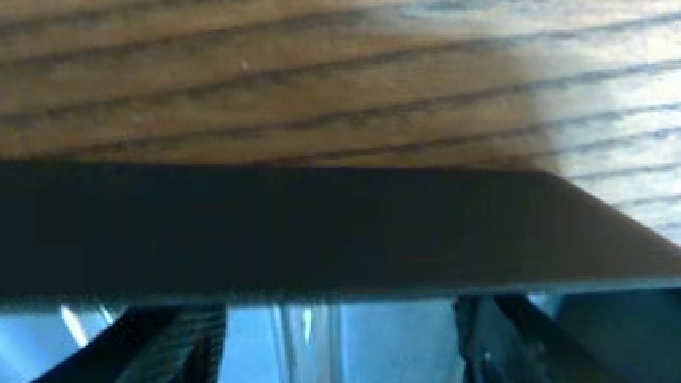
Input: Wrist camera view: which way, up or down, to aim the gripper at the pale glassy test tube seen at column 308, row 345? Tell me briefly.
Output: In the picture, down.
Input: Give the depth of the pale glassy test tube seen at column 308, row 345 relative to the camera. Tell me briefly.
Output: About 5 inches.
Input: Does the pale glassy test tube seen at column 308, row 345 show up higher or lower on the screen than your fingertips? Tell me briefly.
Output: In the image, the pale glassy test tube seen at column 308, row 345 appears lower than the fingertips.
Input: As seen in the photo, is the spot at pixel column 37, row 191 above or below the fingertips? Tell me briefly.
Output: The spot at pixel column 37, row 191 appears above the fingertips in the photo.
